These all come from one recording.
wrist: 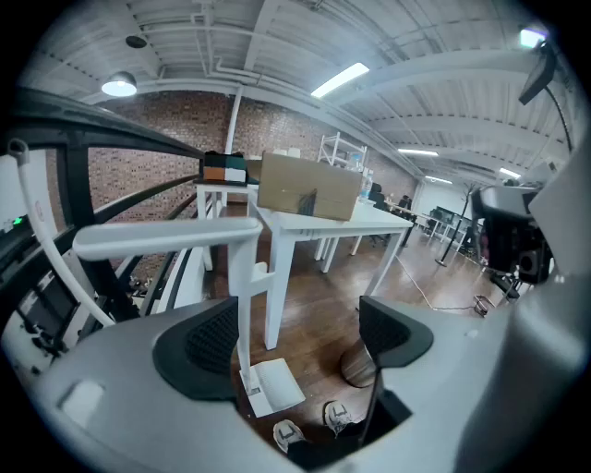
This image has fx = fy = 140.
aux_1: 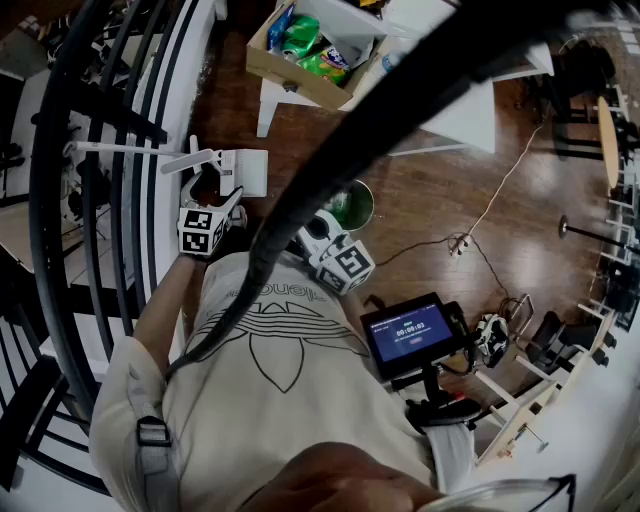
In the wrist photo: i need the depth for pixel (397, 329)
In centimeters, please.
4.7 cm
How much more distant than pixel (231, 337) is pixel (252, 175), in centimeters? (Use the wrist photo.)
52.4 cm
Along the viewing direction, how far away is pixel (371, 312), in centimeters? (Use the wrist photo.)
6.6 cm
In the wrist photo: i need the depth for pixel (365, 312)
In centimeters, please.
7.2 cm
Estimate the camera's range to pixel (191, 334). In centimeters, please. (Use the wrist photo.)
3.9 cm
